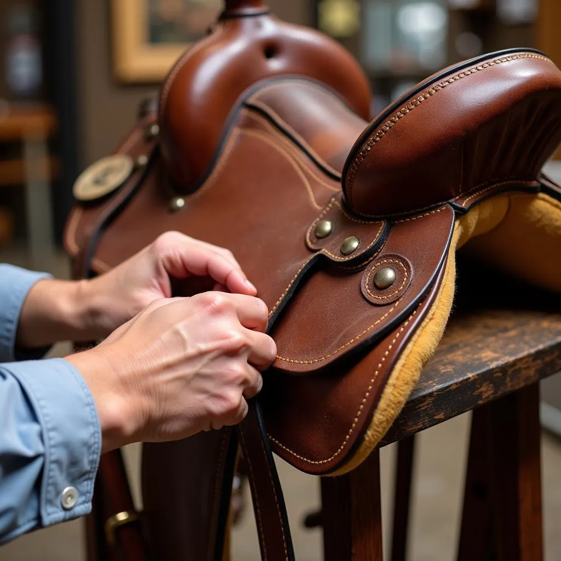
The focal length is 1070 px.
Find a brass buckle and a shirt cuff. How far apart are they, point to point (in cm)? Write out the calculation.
Brass buckle: at (118, 522), depth ≈ 88.9 cm
Shirt cuff: at (63, 436), depth ≈ 64.4 cm
Difference in the image plane ≈ 10.8 cm
Depth difference = 88.9 - 64.4 = 24.5 cm
Total distance = sqrt(difference in the image plane^2 + depth difference^2) = sqrt(10.8^2 + 24.5^2) = 26.8 cm
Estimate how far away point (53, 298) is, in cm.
90.8
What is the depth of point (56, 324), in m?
0.904
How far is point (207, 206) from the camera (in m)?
0.923
